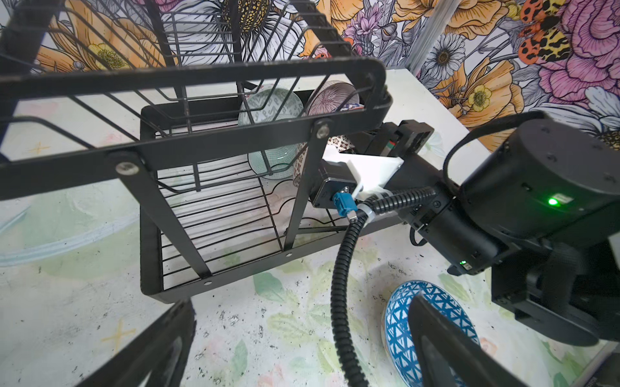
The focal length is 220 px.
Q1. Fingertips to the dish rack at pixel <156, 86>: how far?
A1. 0.108 metres

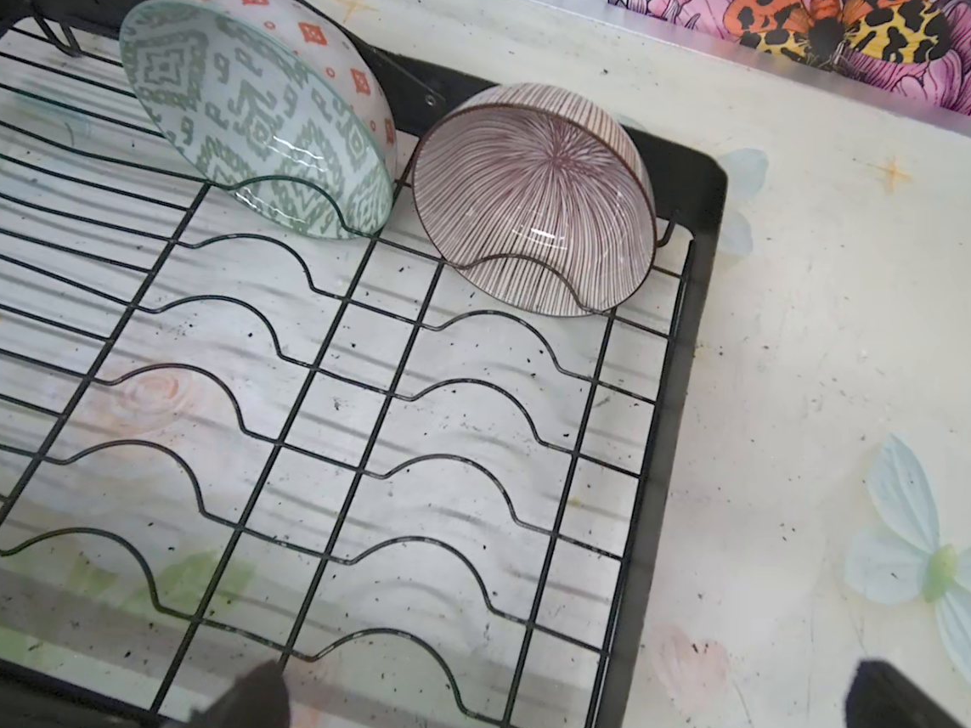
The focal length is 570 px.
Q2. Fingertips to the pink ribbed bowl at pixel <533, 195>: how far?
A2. 0.247 metres

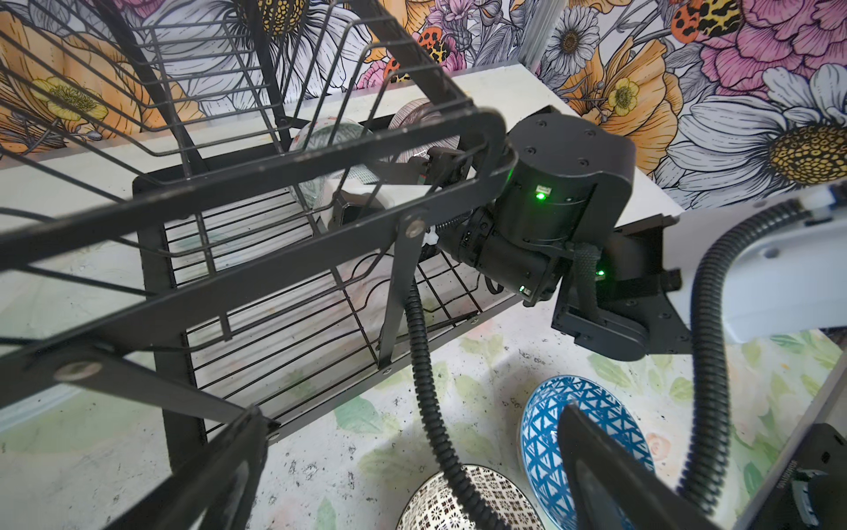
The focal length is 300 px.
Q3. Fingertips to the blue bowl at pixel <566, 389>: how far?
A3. 0.252 metres

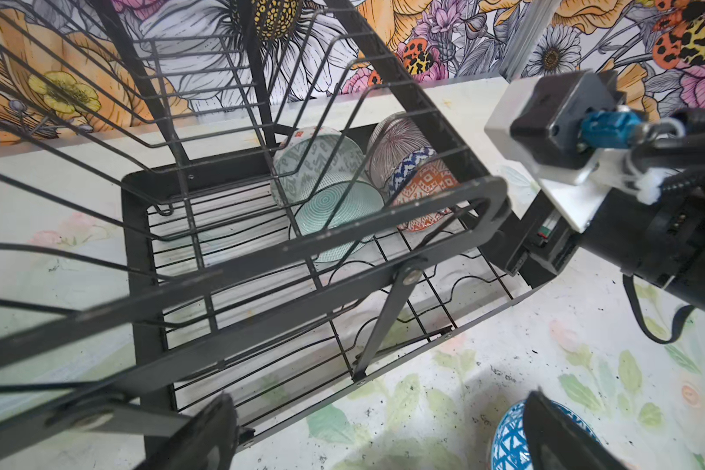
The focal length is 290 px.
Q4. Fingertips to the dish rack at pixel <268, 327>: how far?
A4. 0.044 metres

